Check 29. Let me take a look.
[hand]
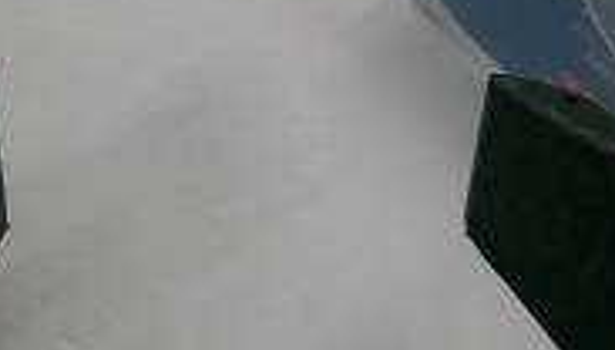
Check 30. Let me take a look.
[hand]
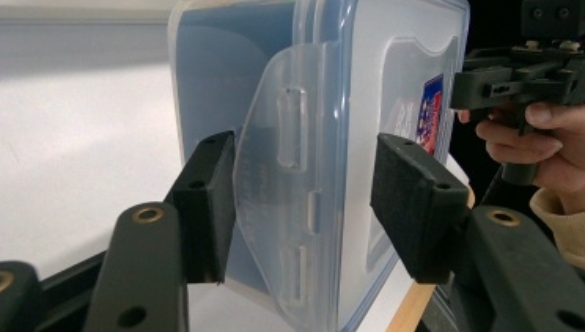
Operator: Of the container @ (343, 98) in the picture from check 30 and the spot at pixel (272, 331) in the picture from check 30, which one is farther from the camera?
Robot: the spot at pixel (272, 331) in the picture from check 30
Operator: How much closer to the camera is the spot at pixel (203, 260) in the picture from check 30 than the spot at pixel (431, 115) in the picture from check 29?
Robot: 12.2cm
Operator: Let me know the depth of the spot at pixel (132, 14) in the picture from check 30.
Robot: 25.9cm
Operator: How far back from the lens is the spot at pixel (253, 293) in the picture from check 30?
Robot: 16.3cm
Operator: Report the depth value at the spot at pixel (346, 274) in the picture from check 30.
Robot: 14.1cm
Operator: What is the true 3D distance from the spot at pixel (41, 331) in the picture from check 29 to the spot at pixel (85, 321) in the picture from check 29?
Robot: 0.9cm
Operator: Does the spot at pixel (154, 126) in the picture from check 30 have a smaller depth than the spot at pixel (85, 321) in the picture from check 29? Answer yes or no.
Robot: no
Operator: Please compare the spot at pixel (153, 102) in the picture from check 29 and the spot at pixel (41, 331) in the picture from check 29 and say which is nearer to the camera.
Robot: the spot at pixel (41, 331) in the picture from check 29
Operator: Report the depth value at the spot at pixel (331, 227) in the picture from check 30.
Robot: 11.1cm
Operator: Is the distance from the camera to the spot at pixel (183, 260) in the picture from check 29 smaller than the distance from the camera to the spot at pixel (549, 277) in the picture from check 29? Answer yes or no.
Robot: no
